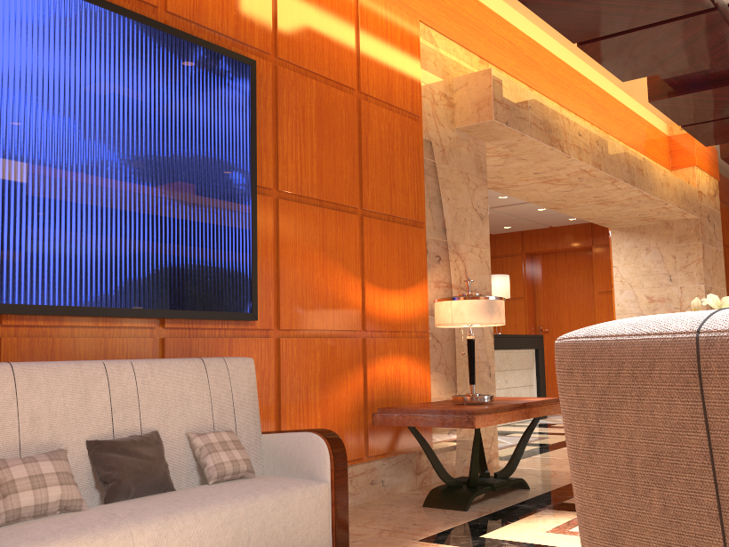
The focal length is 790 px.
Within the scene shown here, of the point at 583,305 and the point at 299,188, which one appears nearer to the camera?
the point at 299,188

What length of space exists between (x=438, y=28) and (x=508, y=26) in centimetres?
132

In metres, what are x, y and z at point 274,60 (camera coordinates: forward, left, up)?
(4.65, 0.53, 1.25)

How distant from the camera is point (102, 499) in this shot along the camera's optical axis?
10.2 feet

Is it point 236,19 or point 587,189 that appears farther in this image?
point 587,189

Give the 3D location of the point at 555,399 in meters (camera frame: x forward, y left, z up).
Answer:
(5.33, -1.30, -0.86)

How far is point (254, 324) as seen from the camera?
14.2 feet

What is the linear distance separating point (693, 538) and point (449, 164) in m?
5.58

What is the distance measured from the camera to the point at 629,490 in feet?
2.73

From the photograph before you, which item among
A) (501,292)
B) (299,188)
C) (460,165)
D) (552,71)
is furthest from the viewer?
(501,292)

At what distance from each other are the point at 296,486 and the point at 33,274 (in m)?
1.42

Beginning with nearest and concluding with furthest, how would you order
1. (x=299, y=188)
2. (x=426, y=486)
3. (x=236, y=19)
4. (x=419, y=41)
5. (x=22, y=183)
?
(x=22, y=183) < (x=236, y=19) < (x=299, y=188) < (x=426, y=486) < (x=419, y=41)

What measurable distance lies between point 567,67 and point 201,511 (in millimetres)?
6794

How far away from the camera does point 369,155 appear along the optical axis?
17.4ft

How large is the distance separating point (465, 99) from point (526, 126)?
2.16ft

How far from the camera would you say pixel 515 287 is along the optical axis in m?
14.1

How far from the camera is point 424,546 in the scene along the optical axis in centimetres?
384

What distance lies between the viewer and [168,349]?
3.86 m

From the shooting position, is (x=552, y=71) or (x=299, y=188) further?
(x=552, y=71)

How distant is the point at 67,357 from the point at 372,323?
2.19 m

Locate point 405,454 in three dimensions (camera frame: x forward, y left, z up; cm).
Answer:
(544, -29, -125)

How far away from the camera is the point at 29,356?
330cm

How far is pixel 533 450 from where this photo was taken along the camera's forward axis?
7376 millimetres
